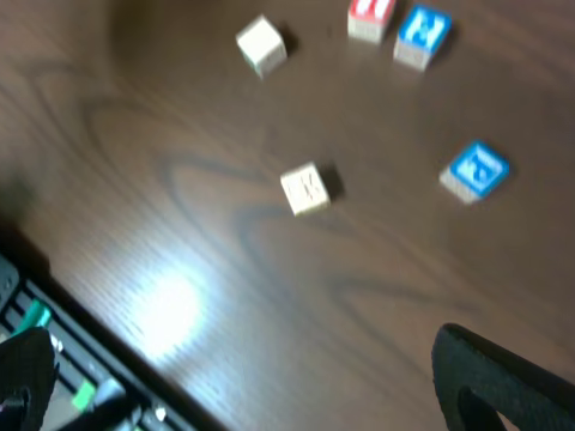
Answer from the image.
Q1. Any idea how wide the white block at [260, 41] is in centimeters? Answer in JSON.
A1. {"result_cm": 3.5}

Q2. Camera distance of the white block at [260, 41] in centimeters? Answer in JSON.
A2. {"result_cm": 32.9}

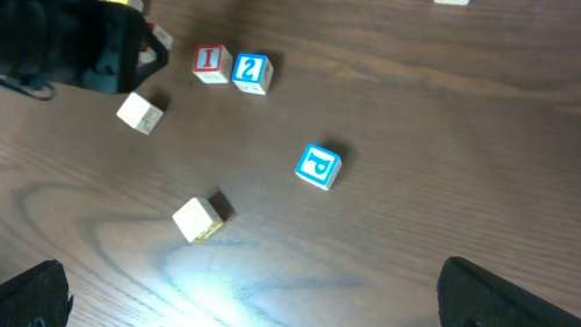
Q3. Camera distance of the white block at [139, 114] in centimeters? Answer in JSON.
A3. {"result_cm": 39.4}

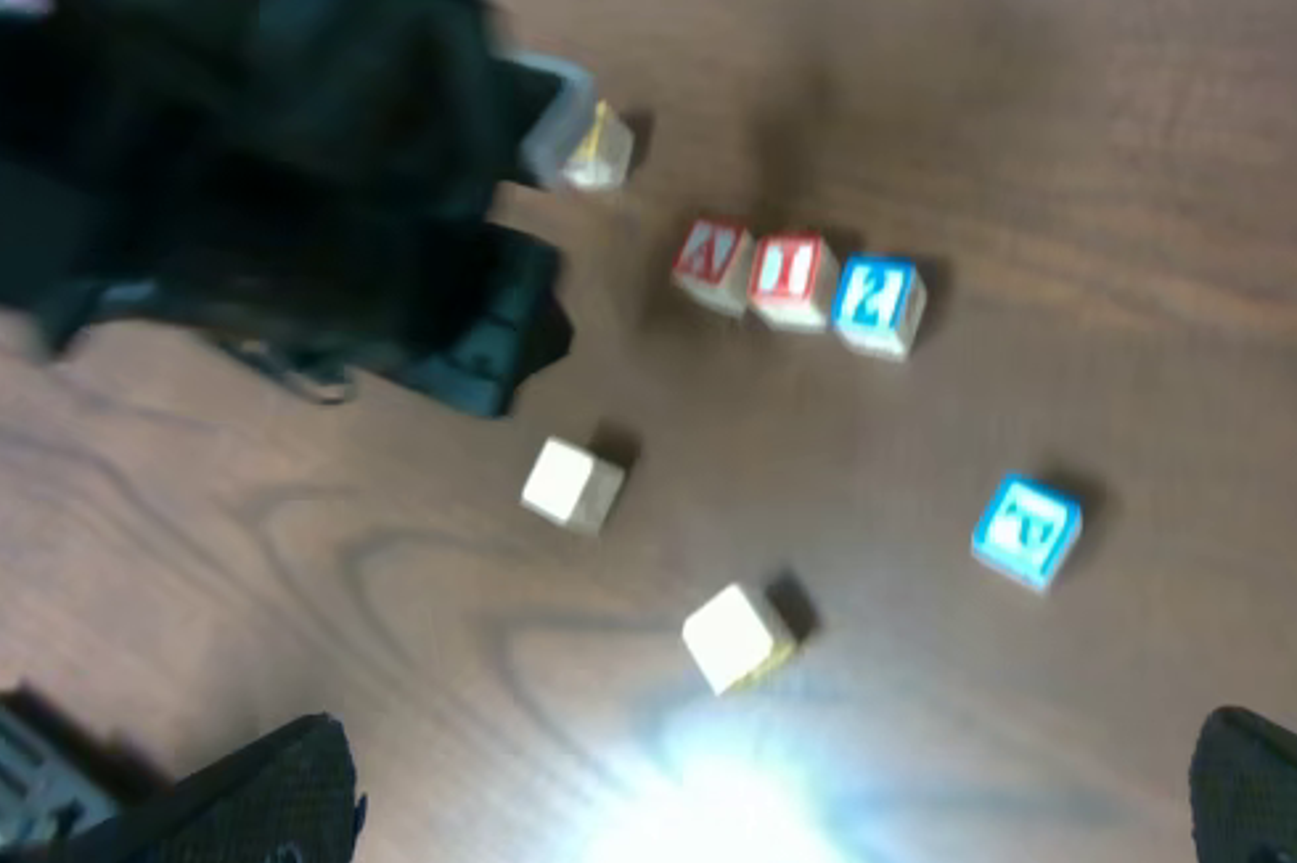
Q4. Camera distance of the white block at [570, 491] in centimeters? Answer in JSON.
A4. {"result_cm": 39.4}

